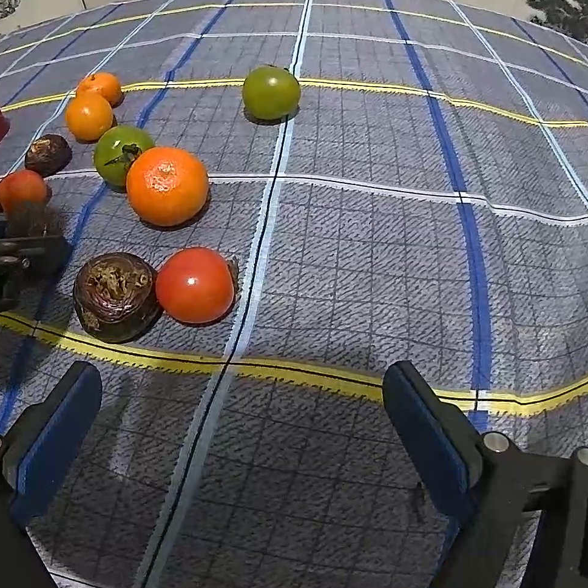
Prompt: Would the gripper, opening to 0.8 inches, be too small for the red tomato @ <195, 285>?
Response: yes

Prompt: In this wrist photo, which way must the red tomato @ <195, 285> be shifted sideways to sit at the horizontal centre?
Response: right

